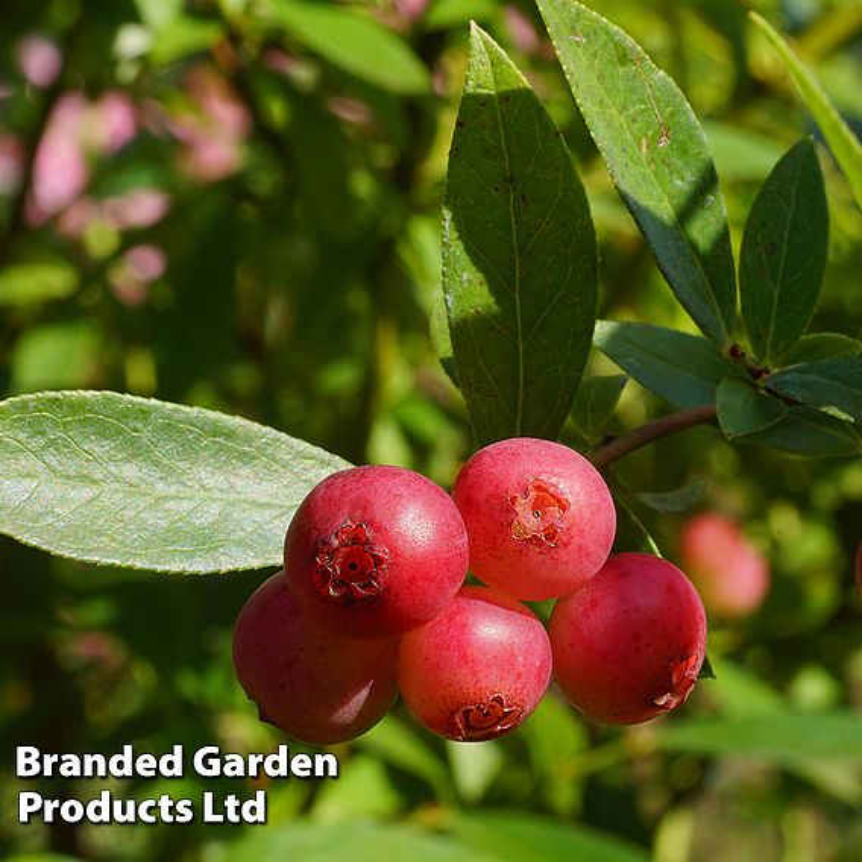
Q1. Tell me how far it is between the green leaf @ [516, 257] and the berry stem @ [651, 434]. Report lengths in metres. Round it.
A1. 0.02

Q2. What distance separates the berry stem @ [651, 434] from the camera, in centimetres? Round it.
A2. 16

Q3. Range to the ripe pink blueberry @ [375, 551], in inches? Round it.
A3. 6

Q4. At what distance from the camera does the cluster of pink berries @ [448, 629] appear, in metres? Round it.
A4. 0.15

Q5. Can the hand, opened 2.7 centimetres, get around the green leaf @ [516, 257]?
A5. Yes.

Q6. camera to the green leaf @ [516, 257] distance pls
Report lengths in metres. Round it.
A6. 0.16

